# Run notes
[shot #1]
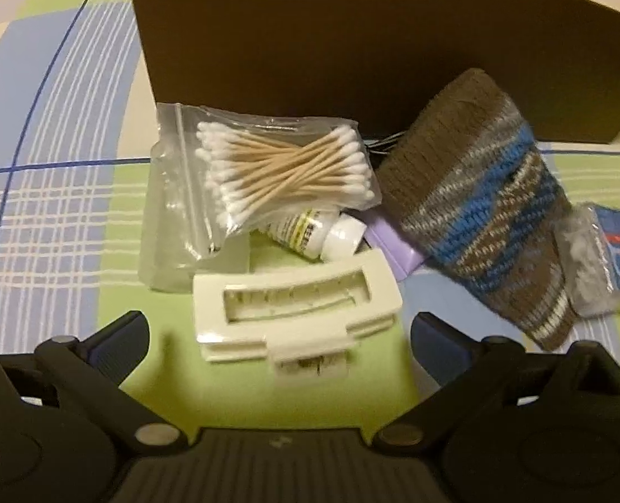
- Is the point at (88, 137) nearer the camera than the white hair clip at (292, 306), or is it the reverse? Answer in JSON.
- {"estimate": "white hair clip at (292, 306)"}
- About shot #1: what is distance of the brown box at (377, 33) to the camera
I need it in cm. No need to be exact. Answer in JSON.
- {"estimate_cm": 16}
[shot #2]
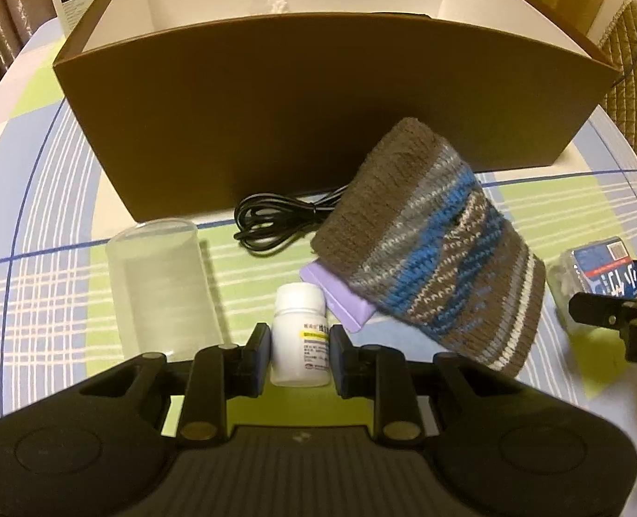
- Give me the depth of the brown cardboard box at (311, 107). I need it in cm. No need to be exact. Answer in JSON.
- {"estimate_cm": 15}
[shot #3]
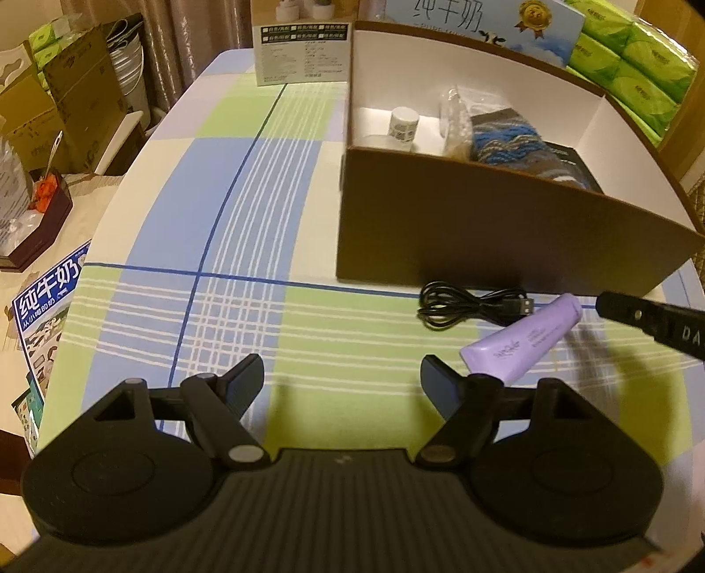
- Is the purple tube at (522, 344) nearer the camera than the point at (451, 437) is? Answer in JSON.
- {"estimate": false}
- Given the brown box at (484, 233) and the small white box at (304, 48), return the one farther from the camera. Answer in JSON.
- {"estimate": "small white box"}
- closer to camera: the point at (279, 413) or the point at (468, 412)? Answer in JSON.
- {"estimate": "point at (468, 412)"}
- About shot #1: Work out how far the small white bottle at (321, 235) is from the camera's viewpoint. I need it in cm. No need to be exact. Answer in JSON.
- {"estimate_cm": 19}
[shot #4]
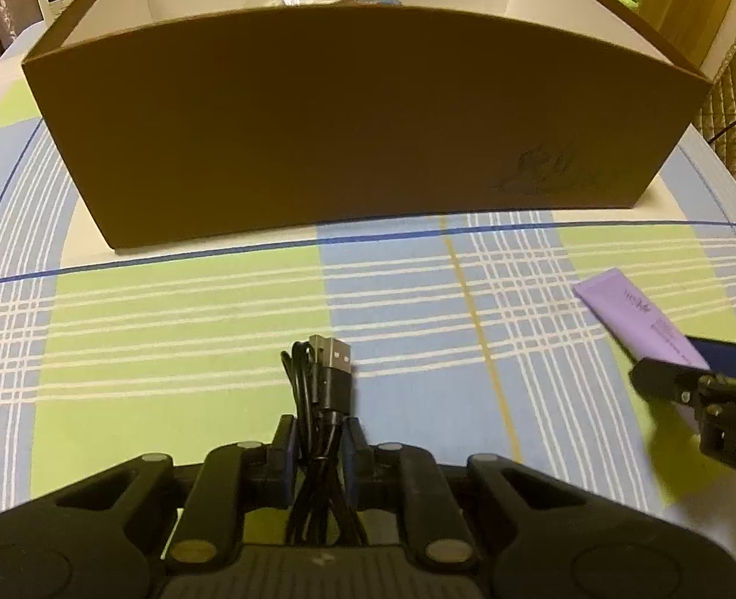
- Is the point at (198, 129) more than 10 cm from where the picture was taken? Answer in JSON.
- {"estimate": true}
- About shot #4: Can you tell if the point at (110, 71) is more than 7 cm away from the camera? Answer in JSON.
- {"estimate": true}
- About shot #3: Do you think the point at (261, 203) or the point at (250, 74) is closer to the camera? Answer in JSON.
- {"estimate": "point at (261, 203)"}
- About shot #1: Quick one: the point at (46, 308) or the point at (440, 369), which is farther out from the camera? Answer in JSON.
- {"estimate": "point at (46, 308)"}
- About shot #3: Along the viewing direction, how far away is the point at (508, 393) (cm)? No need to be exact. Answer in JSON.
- {"estimate_cm": 9}
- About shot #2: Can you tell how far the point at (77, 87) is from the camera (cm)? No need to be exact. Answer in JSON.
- {"estimate_cm": 10}
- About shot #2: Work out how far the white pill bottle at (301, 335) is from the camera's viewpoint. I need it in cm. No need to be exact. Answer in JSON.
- {"estimate_cm": 14}
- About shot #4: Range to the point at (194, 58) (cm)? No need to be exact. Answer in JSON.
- {"estimate_cm": 13}
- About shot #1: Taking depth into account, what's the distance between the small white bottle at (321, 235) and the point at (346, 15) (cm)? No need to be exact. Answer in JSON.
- {"estimate_cm": 10}
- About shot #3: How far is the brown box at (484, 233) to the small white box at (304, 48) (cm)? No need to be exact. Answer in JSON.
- {"estimate_cm": 34}
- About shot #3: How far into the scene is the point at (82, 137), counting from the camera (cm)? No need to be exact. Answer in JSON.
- {"estimate_cm": 67}
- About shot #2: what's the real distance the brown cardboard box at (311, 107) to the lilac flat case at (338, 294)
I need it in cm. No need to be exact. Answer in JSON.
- {"estimate_cm": 10}
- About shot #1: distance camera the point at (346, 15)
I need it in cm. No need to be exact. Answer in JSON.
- {"estimate_cm": 15}
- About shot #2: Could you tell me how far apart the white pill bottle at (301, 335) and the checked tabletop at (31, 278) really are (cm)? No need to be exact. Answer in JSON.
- {"estimate_cm": 18}
